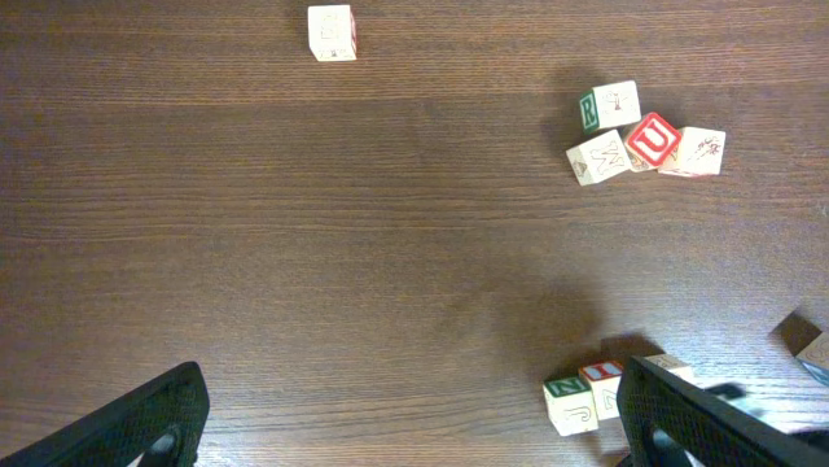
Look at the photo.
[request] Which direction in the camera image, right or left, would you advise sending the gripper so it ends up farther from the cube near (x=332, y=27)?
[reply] Right.
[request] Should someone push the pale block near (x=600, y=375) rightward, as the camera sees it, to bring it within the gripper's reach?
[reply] No.
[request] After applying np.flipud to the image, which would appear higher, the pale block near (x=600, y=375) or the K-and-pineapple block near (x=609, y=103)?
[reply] The pale block.
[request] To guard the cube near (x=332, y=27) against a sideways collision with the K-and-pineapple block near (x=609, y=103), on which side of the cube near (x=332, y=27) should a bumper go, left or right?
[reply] Right.
